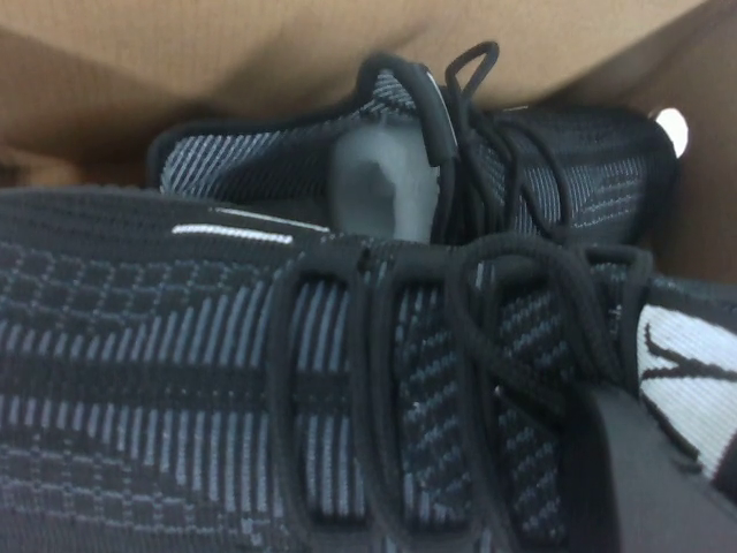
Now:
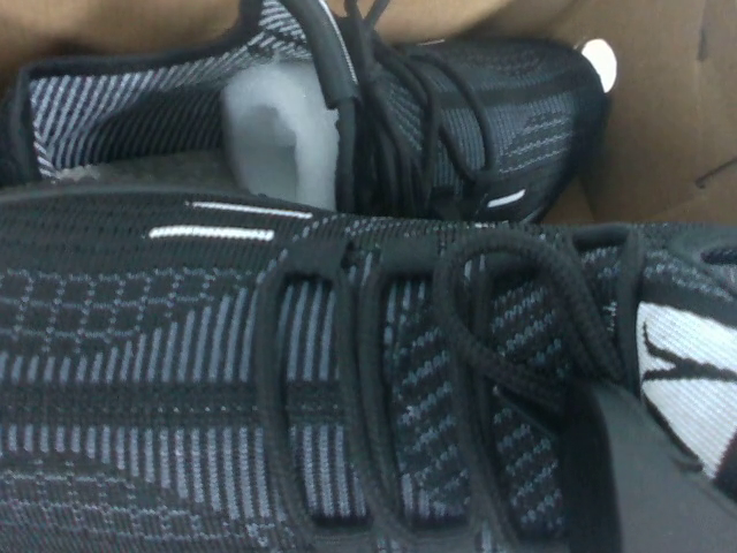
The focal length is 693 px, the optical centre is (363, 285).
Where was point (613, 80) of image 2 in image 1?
[684, 146]
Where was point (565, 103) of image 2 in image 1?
[638, 166]
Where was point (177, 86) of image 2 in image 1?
[297, 144]
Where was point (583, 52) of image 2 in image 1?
[657, 120]
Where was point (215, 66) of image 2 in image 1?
[330, 127]
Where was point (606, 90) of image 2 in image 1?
[677, 155]
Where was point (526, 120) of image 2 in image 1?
[601, 180]
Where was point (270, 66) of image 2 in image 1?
[376, 128]
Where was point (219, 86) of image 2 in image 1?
[329, 145]
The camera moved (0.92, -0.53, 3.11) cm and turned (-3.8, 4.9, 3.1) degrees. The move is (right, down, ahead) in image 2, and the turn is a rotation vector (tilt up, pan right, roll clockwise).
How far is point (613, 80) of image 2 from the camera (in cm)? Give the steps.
Same point in image 1: (684, 146)
Lens distortion: small
Corrected for the turn = (684, 146) rotated by (3.8, -4.9, -3.1) degrees = (610, 88)
Parallax in y = 88 - 80 = 8 px, too small to triangulate
Depth by eye ≈ 32.7 cm
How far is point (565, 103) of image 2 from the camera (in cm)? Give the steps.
Same point in image 1: (638, 166)
Lens distortion: small
Corrected for the turn = (638, 166) rotated by (3.8, -4.9, -3.1) degrees = (567, 109)
Parallax in y = 109 - 103 = 6 px, too small to triangulate
Depth by eye ≈ 30.2 cm
